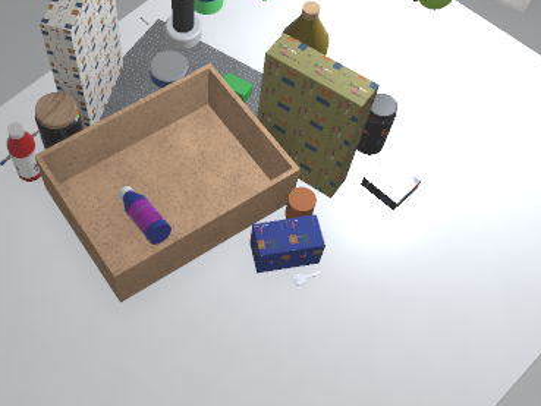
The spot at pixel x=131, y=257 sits 139 centimeters from the camera.
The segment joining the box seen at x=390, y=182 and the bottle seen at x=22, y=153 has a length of 72 centimeters.
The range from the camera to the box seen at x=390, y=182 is 150 centimeters.
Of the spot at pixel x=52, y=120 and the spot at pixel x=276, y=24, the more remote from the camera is the spot at pixel x=276, y=24.
